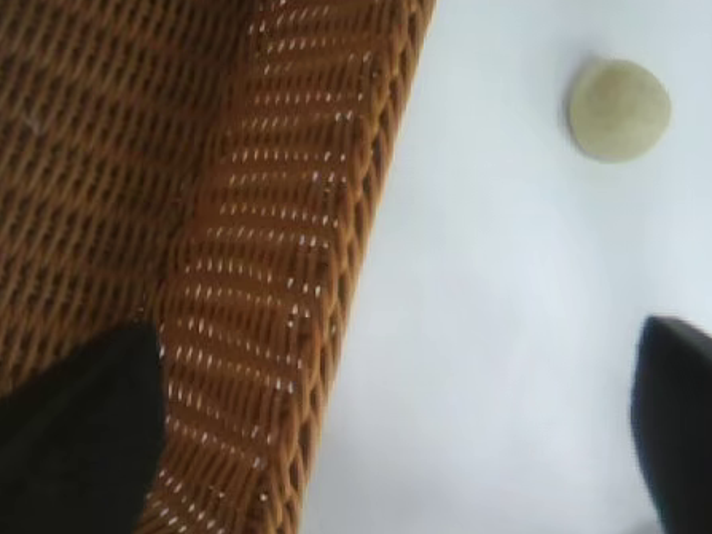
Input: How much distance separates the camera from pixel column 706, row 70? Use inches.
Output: 21.6
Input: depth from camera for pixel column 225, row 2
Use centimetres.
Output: 31.8
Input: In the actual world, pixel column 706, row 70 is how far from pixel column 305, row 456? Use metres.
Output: 0.432
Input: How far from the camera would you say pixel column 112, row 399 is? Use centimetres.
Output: 10.5
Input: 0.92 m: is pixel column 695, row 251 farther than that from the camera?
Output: No
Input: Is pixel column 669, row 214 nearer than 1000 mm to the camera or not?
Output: Yes
